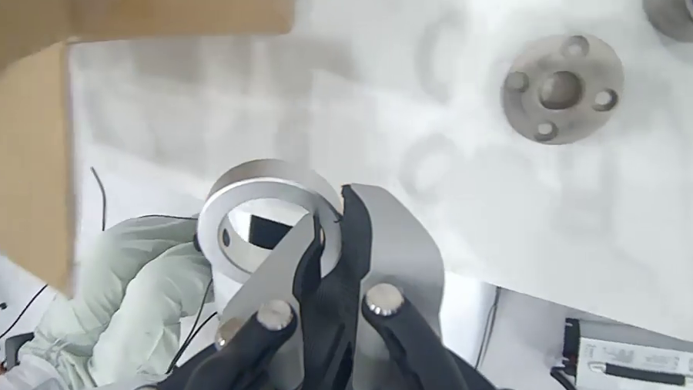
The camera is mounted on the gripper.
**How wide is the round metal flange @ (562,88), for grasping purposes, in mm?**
58 millimeters

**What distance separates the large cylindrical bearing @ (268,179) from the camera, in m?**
0.115 meters

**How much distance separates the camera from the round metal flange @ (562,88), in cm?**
18.4 centimeters

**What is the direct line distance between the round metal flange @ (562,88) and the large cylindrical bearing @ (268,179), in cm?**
16.5 centimeters

